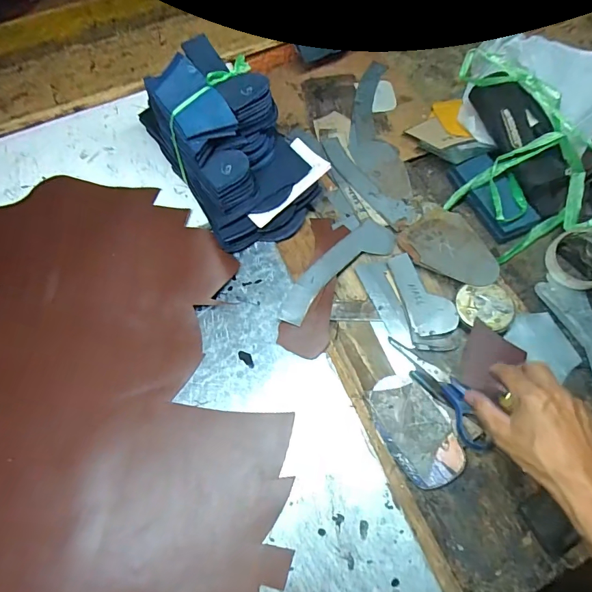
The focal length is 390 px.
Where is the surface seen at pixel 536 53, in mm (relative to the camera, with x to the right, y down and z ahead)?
(407, -410, 659)

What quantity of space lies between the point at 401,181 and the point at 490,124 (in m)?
0.178

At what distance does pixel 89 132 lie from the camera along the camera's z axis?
26.29 inches

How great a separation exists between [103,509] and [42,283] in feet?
1.028

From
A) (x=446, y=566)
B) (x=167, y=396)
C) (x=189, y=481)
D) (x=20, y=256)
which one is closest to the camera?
(x=446, y=566)

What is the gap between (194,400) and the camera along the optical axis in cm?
48.8

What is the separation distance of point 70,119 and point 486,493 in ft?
2.755

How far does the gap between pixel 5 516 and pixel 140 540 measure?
0.165 meters

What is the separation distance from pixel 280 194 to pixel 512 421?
392 mm

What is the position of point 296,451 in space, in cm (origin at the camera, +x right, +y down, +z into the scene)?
(0.0, 18.1, 45.3)

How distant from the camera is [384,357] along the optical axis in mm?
518

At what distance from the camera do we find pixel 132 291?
0.520 metres

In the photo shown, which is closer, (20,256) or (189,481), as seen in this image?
(189,481)

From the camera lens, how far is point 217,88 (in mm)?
475

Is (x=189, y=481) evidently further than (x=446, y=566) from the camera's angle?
Yes

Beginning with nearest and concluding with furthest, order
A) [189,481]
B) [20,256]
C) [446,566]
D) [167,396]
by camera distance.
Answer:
[446,566], [189,481], [167,396], [20,256]

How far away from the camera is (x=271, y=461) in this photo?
45.0cm

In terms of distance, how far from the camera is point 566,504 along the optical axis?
0.325 metres

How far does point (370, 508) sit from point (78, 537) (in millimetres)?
319

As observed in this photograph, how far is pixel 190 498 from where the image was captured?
1.440 ft

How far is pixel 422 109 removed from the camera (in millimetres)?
709

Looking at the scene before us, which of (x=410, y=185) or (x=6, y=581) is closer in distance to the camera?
(x=6, y=581)

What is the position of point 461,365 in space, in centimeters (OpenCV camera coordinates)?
(21.3, 8.9, 50.1)
